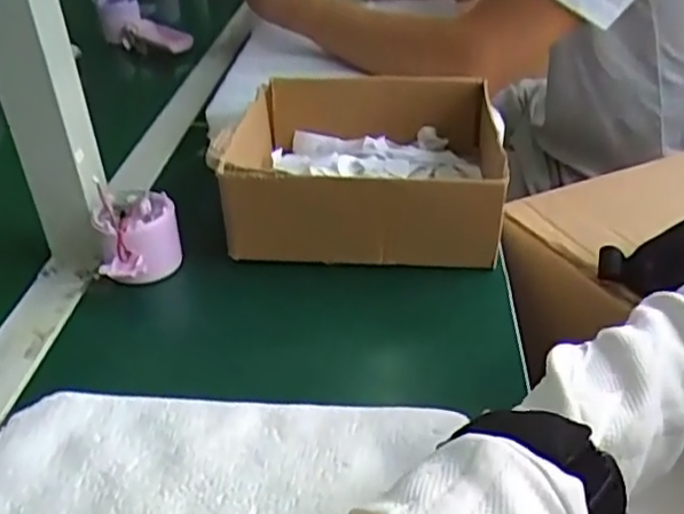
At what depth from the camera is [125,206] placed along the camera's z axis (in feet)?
1.62

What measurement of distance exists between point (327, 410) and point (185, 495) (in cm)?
8.6

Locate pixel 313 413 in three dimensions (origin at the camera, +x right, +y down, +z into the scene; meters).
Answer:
(-0.016, 0.086, 0.383)

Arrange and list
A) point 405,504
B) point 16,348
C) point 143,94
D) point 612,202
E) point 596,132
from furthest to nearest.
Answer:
1. point 143,94
2. point 596,132
3. point 612,202
4. point 16,348
5. point 405,504

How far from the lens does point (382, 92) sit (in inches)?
25.26

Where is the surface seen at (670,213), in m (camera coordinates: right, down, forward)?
(0.310, -0.041, 0.660)

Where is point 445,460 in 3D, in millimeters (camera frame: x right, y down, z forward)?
(36, 72, 245)

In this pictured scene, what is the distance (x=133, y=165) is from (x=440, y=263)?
0.41 metres

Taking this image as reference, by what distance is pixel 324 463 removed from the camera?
1.153ft

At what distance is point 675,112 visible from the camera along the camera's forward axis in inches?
31.28

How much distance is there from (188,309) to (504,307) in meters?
0.23

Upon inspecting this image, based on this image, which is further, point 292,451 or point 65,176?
point 65,176

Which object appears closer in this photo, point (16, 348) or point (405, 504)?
point (405, 504)

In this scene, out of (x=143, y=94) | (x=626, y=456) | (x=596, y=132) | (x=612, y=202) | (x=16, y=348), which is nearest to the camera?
(x=626, y=456)

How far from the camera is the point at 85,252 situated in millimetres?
523

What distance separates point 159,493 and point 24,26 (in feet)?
0.96

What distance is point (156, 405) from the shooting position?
0.39 m

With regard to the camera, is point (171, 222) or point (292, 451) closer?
point (292, 451)

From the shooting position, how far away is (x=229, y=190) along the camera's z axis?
48.9 cm

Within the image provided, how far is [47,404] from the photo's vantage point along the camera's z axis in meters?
0.39

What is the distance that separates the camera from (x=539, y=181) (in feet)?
3.47

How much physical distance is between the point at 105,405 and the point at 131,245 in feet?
0.43

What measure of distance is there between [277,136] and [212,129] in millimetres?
60
